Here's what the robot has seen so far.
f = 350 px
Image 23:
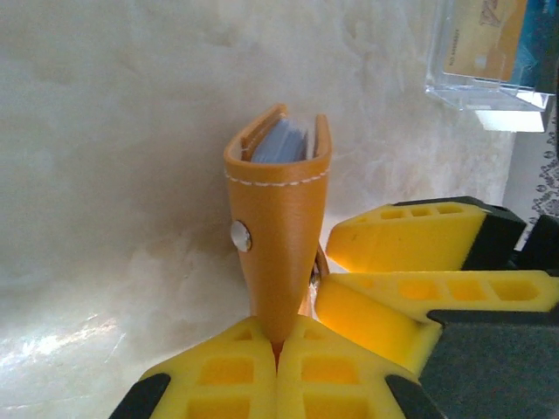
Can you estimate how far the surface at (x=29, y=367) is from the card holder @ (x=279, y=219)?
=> 87 mm
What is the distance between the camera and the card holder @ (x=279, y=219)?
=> 66 mm
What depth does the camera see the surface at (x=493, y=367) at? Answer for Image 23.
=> 79 mm
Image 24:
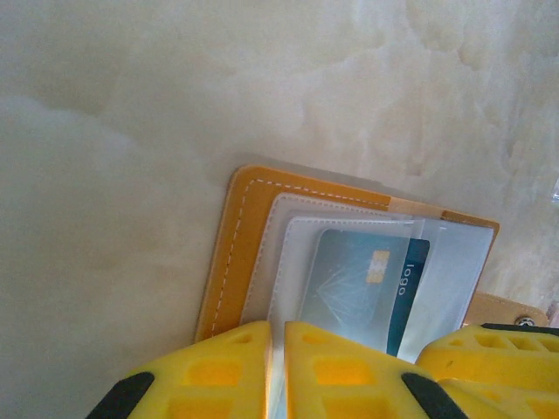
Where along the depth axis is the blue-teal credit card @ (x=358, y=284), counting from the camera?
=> 111 mm
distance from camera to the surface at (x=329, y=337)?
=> 79 mm
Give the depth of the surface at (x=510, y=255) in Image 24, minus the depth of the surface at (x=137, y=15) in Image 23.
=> 129 mm
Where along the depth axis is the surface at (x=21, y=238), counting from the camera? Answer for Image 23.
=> 88 mm
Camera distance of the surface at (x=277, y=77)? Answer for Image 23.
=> 144 mm
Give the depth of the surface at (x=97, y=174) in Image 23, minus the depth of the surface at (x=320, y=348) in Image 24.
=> 26 mm
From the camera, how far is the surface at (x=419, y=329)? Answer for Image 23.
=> 80 mm
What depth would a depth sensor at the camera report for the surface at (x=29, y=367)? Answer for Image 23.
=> 95 mm
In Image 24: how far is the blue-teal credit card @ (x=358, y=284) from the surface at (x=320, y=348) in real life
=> 42 mm
